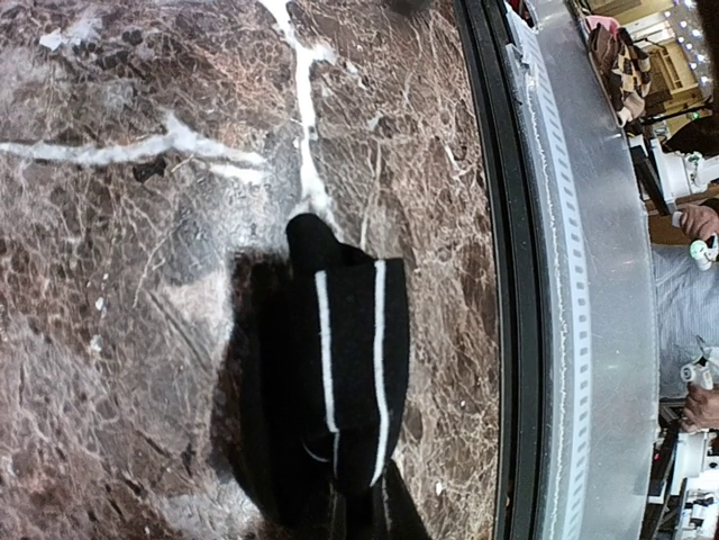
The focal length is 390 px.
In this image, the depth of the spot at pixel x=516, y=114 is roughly 21cm.
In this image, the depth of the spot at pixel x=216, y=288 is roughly 9cm.
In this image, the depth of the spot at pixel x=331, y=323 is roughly 8cm.
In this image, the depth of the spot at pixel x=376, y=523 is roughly 6cm.
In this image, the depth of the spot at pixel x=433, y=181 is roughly 14cm.
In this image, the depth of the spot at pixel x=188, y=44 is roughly 9cm.
